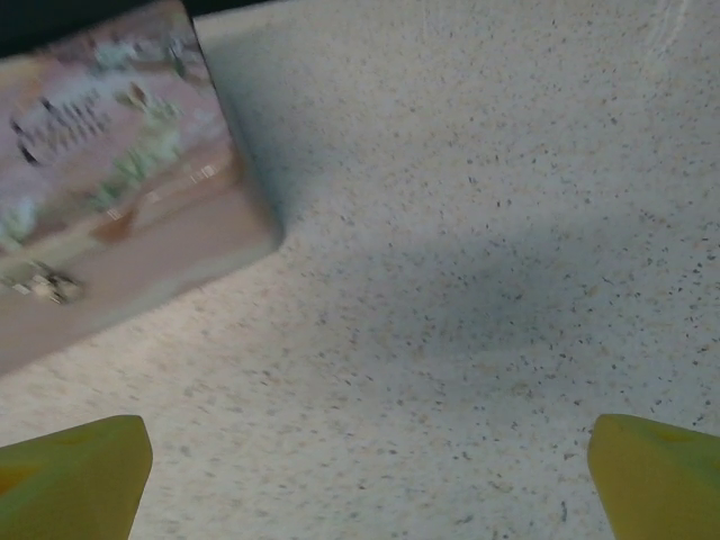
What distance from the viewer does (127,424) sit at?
0.087 m

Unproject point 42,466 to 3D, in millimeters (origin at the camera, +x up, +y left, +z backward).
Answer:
(-31, 52, -70)

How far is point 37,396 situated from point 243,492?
153 millimetres

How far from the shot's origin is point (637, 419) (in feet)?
0.278

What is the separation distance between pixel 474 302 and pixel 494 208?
66mm

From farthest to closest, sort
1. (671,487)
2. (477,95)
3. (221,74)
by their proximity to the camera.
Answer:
(221,74)
(477,95)
(671,487)

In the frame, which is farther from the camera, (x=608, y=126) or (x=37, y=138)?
(x=608, y=126)

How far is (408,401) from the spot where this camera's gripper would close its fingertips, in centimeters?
14.2

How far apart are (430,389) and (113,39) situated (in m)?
0.299

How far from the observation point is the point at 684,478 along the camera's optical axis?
0.067 m

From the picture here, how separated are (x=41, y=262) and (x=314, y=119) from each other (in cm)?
21.0

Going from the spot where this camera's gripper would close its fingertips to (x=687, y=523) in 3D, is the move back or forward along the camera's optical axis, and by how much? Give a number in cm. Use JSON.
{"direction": "back", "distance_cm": 2.6}

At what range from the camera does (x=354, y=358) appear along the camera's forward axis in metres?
0.246

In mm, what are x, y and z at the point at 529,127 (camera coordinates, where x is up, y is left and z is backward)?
(101, -115, -301)

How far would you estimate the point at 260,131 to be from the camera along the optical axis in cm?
34.7

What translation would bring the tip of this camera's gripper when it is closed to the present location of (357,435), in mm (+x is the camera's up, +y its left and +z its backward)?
(-49, 4, -133)

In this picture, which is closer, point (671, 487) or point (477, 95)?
point (671, 487)

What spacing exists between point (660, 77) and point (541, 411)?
252 mm

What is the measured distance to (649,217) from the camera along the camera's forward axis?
0.835 ft

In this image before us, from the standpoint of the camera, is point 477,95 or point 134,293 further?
point 477,95

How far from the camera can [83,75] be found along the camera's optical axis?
27.4 cm

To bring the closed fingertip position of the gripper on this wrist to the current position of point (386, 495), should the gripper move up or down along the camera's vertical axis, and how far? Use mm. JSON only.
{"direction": "down", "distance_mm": 72}

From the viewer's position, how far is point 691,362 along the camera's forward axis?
0.214 meters

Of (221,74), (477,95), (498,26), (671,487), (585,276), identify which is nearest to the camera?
(671,487)

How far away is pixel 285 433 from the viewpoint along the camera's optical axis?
0.233 m

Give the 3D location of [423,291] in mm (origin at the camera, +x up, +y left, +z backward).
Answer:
(-10, -36, -258)

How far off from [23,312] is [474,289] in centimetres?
25.0
